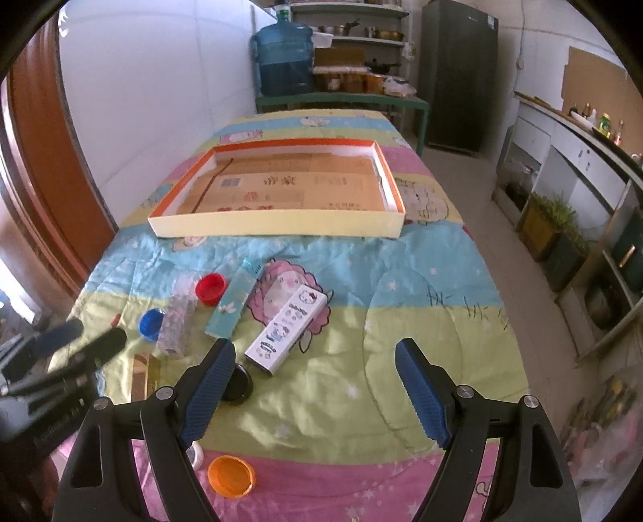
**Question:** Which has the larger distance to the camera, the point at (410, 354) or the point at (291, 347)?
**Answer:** the point at (291, 347)

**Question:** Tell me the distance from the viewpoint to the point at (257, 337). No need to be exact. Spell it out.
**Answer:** eighteen centimetres

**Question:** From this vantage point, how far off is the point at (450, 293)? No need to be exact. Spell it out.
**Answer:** twenty-one centimetres

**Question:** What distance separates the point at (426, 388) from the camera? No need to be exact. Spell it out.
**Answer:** seven centimetres

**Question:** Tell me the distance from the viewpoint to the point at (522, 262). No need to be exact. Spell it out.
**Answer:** ninety-two centimetres

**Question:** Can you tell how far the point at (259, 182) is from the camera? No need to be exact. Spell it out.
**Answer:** thirty-three centimetres

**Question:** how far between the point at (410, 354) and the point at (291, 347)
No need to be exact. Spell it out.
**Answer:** ten centimetres

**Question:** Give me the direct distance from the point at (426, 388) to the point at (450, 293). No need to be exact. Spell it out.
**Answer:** sixteen centimetres

